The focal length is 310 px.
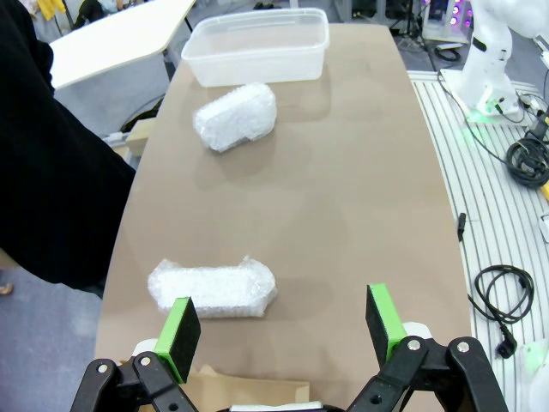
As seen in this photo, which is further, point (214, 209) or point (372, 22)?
point (372, 22)

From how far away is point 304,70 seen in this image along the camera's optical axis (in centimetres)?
63.6

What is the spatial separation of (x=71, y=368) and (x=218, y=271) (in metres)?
1.584

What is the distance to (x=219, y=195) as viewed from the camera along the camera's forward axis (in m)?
0.545

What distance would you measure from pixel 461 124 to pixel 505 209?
0.272 meters

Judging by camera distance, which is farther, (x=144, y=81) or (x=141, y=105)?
(x=144, y=81)

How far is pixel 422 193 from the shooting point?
19.58 inches

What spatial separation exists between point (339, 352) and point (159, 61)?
8.880 feet

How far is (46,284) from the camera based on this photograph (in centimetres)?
154.3

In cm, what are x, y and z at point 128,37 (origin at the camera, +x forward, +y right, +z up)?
(96.8, -57.3, 66.4)

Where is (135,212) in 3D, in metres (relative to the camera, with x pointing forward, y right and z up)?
(0.550, -0.271, -0.003)

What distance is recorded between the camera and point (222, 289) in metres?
0.378

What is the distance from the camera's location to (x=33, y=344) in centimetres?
136.2

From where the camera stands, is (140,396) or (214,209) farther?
(214,209)

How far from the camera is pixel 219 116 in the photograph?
1.735 feet

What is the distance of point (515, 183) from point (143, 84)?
98.92 inches

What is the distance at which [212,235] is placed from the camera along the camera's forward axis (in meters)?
0.507

